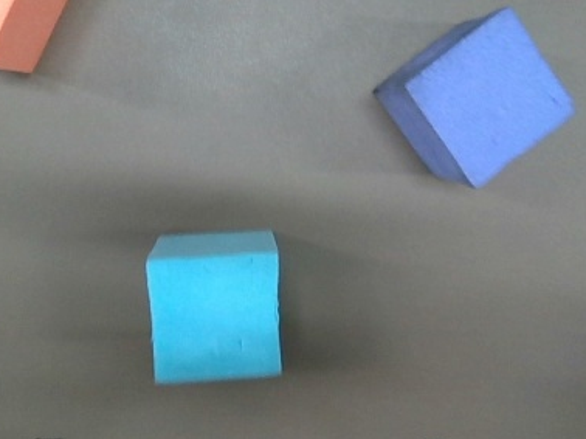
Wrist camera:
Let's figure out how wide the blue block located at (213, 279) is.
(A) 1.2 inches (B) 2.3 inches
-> B
